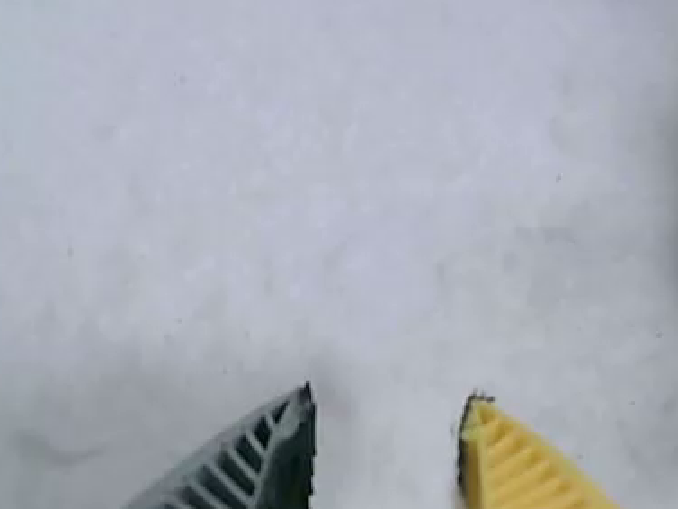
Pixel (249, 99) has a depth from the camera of 21.5 centimeters.
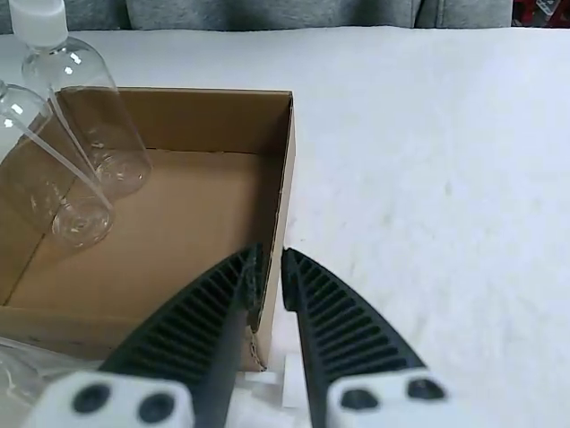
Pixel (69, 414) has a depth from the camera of 7.0 centimeters.
